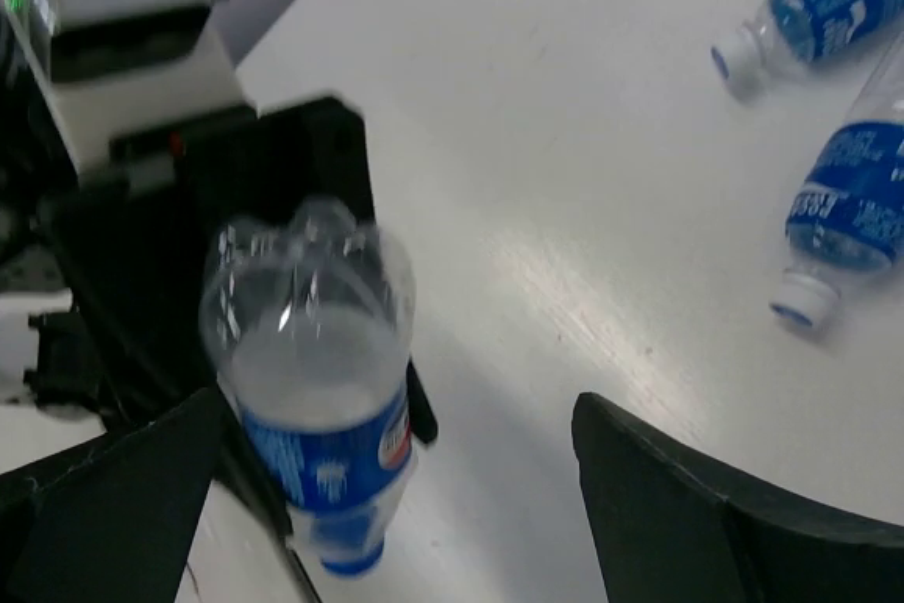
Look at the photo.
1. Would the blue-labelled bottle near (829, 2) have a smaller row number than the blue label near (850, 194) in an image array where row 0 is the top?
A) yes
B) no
A
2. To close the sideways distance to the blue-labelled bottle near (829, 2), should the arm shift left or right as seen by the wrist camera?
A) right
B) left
A
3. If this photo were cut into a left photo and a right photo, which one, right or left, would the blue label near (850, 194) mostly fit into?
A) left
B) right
B
